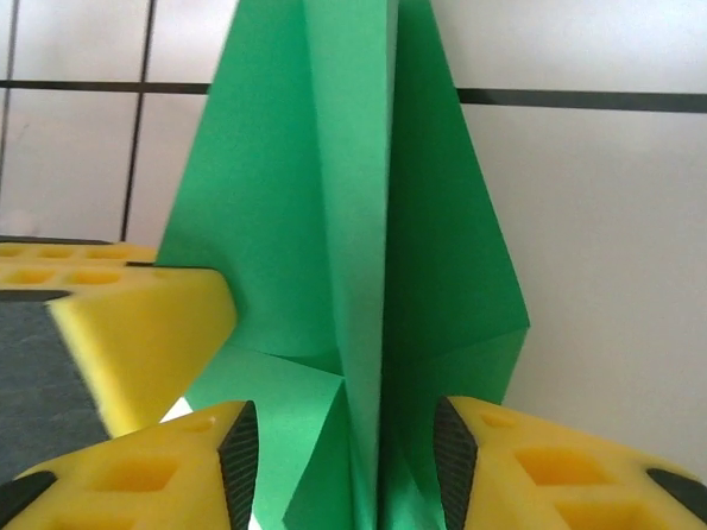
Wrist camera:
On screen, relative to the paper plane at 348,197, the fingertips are lower.
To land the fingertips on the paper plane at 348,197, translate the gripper 0.001 metres to the right, 0.038 metres up and 0.026 metres forward.
